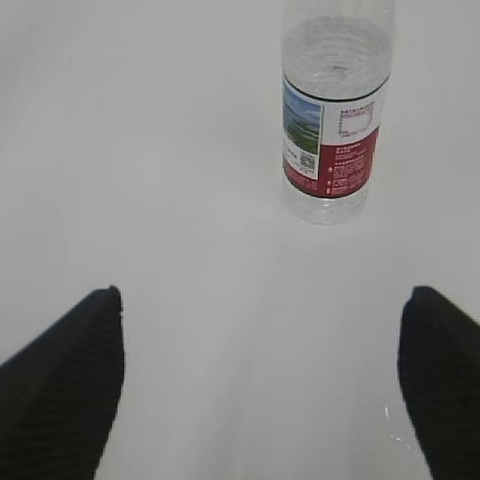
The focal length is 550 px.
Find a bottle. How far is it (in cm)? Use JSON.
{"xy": [339, 18], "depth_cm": 27.9}
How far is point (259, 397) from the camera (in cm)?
32.7
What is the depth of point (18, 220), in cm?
41.7
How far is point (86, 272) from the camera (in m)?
0.39
